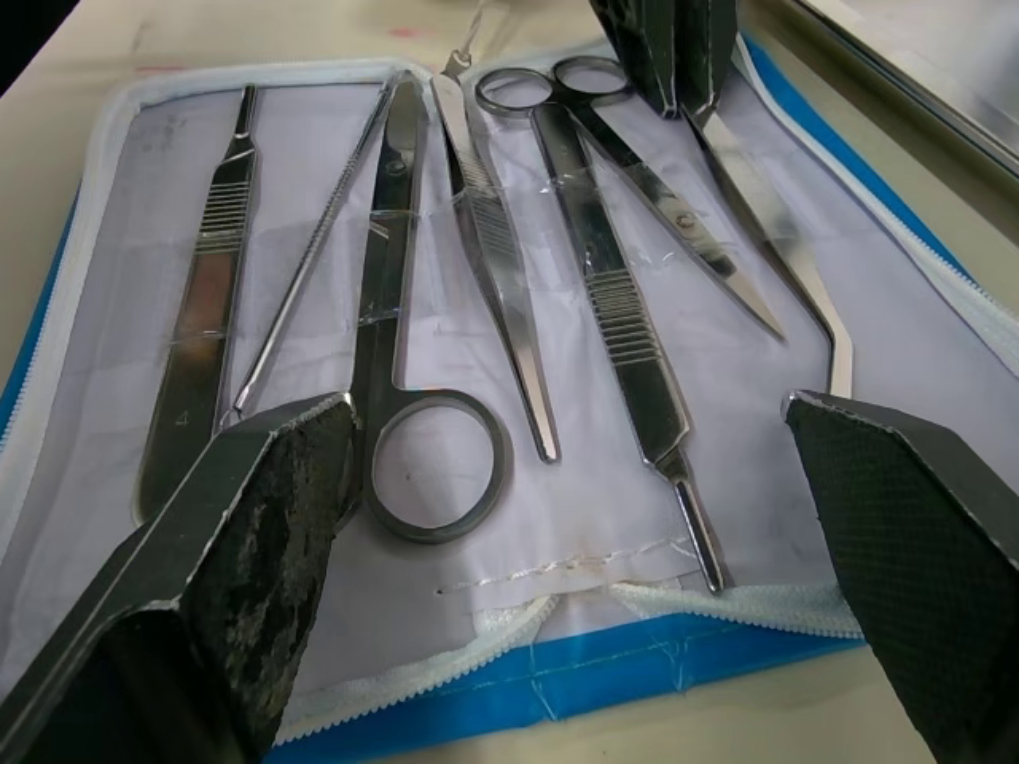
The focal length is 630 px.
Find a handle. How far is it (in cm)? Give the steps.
Location: (402, 405)
Edge pixels: (362, 466), (508, 466)
Span in the image = 508 - 362 = 146 px
Actual span ≈ 2.3 cm
Depth = focal length × actual span / span in the image = 630 × 2.3 / 146 = 9.9 cm
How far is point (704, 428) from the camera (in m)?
0.103
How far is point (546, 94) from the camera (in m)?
0.166
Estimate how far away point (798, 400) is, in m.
0.098
